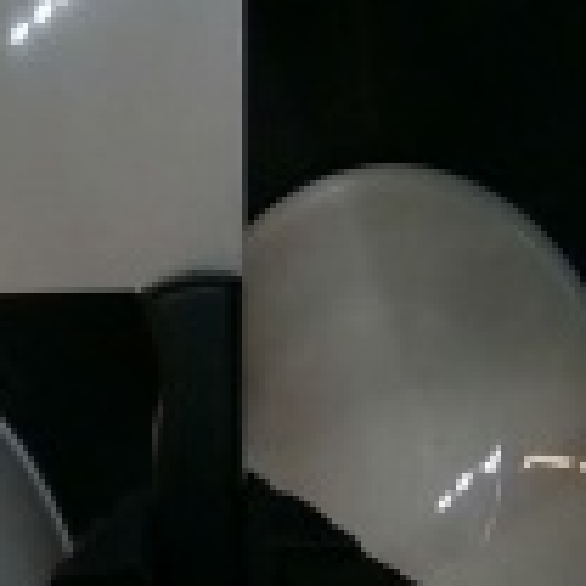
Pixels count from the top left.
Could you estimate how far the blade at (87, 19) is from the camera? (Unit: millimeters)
Depth: 117 millimeters.
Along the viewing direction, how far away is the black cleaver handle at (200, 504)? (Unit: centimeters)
It's roughly 12.1 centimeters from the lens.
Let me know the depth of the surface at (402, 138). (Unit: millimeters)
That's 203 millimeters.
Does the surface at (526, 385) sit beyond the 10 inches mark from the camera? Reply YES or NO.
NO
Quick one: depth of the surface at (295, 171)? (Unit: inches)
Its depth is about 8.0 inches.
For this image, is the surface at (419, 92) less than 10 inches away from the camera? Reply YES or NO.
YES
